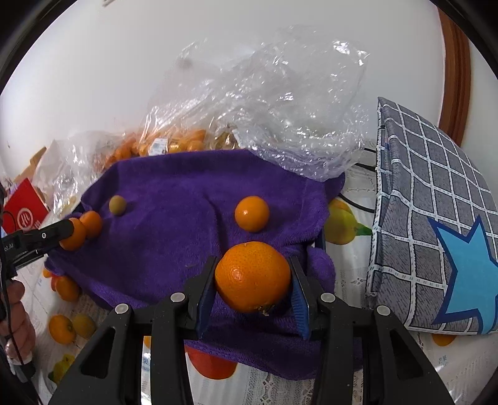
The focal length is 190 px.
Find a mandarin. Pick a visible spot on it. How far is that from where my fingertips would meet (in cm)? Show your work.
Where the fingertips would meet: pixel (254, 264), depth ≈ 12.9 cm
Mandarin: pixel (253, 276), depth ≈ 8.7 cm
Forward = object depth - fingertip depth = 8.7 - 12.9 = -4.2 cm
Right of the fingertips ≈ -0.1 cm
Down from the fingertips ≈ -0.6 cm
Total distance = sqrt(forward^2 + right^2 + down^2) = sqrt((-4.2)^2 + (-0.1)^2 + (-0.6)^2) = 4.2 cm
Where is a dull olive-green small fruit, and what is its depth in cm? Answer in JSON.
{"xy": [117, 205], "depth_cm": 20.9}
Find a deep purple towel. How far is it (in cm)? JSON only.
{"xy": [174, 187], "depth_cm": 24.8}
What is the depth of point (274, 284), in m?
0.09
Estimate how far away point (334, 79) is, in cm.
15.6
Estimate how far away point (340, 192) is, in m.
0.21
